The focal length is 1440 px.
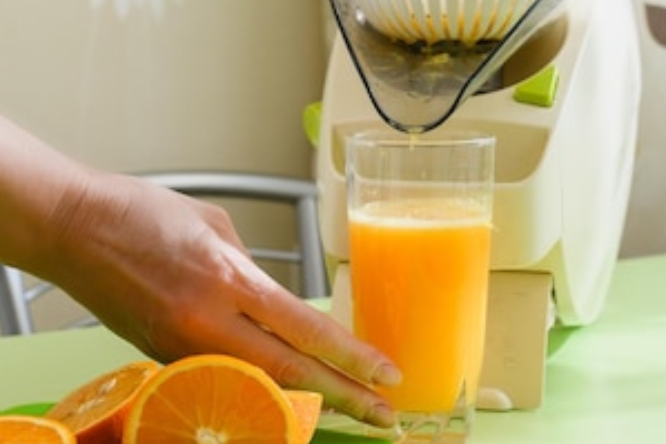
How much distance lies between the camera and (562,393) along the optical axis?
3.37 ft

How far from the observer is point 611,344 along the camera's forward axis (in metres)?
1.16

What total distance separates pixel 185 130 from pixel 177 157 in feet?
0.13

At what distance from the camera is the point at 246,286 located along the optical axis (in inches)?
33.7

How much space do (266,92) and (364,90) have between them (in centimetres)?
104

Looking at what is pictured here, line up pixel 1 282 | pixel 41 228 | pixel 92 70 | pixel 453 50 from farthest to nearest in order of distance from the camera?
pixel 92 70
pixel 1 282
pixel 453 50
pixel 41 228

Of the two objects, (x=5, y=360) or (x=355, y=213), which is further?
(x=5, y=360)

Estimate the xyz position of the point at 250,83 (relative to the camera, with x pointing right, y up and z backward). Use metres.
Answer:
(-0.12, 0.20, -2.06)

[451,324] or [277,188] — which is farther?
[277,188]

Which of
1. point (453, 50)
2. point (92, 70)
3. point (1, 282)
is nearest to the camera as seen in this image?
point (453, 50)

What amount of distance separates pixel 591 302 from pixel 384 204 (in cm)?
30

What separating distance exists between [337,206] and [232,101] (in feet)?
3.48

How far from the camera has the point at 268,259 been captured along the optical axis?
6.81ft

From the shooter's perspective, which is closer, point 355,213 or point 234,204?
point 355,213

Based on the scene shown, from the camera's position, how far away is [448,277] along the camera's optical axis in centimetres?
91

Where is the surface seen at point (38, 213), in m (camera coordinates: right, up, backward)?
(-0.17, 0.01, -0.82)

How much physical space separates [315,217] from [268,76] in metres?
0.26

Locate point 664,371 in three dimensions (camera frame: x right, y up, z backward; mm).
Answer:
(249, -112, -1083)

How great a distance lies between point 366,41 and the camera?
1.02 m

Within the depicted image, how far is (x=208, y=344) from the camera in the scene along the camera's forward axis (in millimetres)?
857

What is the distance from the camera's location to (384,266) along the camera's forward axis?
92 centimetres

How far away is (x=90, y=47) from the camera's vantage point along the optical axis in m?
1.95

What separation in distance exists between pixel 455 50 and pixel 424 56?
23 millimetres
